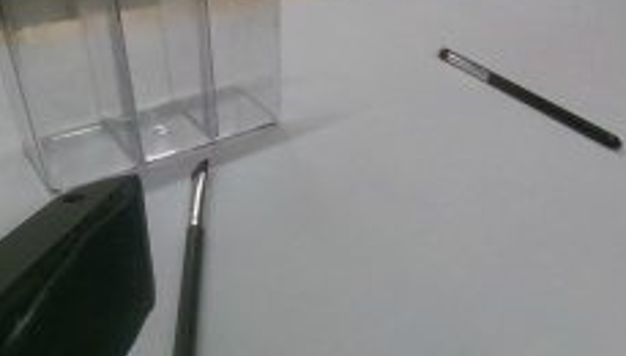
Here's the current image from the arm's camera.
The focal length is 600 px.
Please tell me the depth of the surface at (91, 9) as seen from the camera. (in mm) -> 250
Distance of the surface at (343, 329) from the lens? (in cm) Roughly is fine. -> 22
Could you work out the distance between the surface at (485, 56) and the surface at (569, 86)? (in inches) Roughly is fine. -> 3
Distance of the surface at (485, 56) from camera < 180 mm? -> no
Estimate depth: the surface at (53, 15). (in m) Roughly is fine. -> 0.24
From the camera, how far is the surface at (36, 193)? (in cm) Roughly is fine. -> 29
